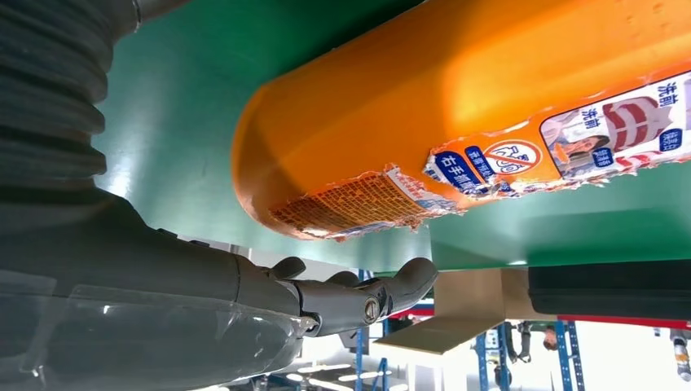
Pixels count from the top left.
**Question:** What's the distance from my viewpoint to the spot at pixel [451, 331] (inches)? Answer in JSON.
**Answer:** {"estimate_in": 29.2}

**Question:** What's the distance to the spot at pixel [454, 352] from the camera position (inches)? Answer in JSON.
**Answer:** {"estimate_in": 25.3}

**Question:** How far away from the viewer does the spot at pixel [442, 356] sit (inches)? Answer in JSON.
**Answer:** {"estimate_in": 24.7}

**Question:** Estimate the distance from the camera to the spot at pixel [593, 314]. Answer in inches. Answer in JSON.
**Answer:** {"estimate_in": 23.8}

